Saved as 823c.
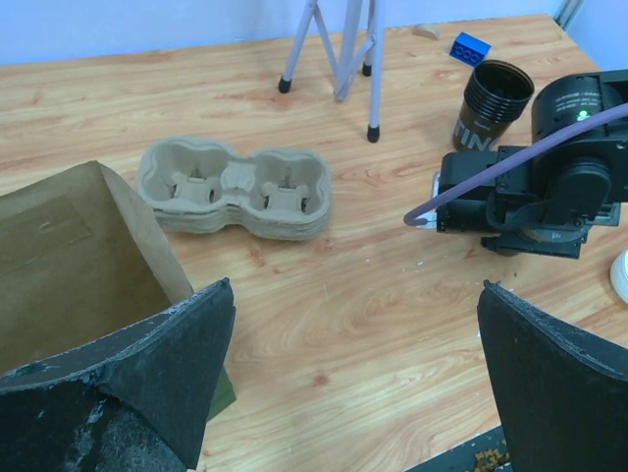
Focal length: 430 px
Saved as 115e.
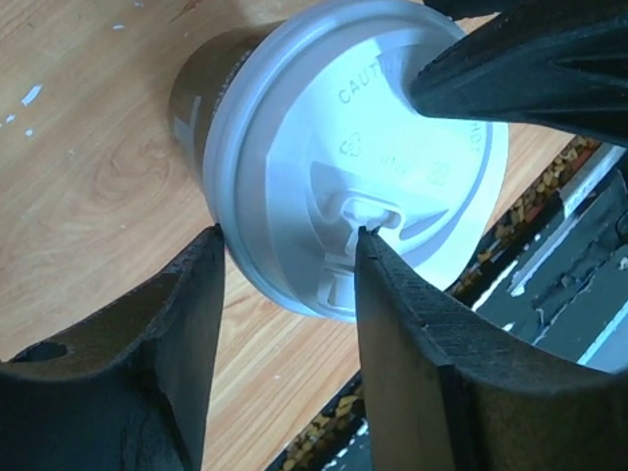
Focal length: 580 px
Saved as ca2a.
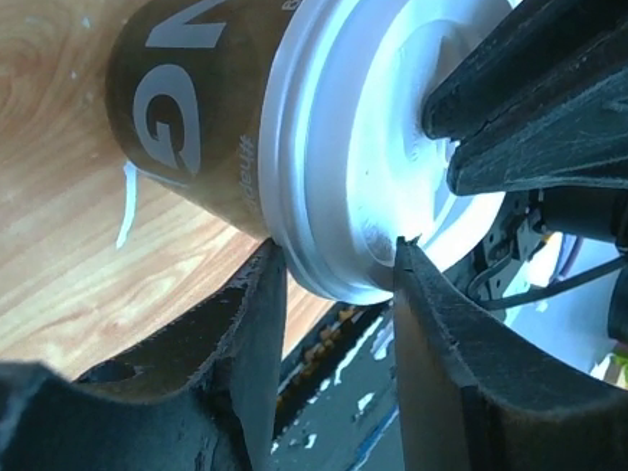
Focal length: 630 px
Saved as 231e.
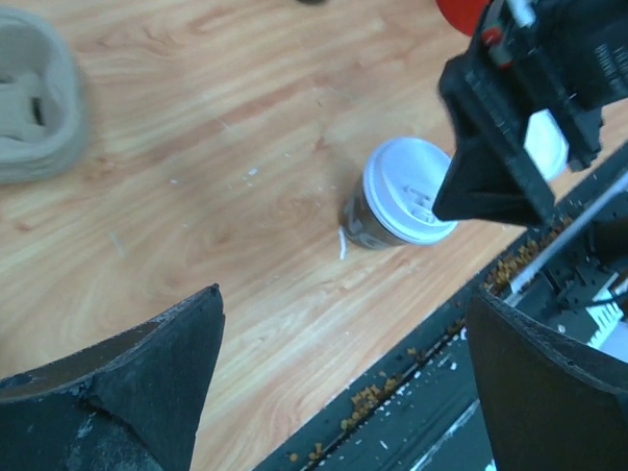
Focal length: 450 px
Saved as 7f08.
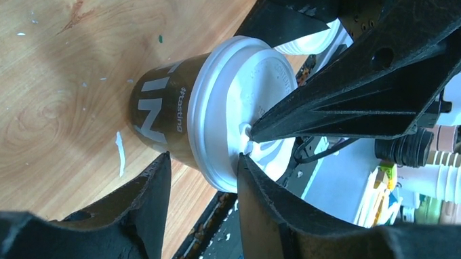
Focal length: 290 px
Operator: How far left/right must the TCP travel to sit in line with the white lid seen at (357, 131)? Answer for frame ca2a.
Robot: 0.4 cm right
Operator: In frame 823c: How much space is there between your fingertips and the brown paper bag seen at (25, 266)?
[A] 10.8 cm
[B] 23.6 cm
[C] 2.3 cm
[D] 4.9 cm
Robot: B
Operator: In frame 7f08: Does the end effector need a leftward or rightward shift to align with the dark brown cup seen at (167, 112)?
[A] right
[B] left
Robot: B
